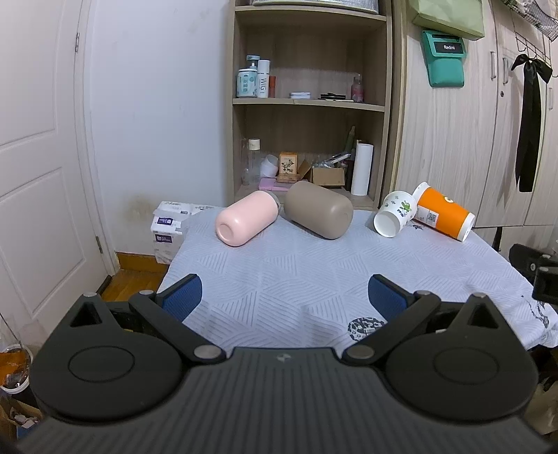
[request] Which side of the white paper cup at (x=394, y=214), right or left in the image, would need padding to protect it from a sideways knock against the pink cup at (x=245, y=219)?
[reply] Left
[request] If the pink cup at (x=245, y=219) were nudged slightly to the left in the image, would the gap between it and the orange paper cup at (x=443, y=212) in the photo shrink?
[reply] No
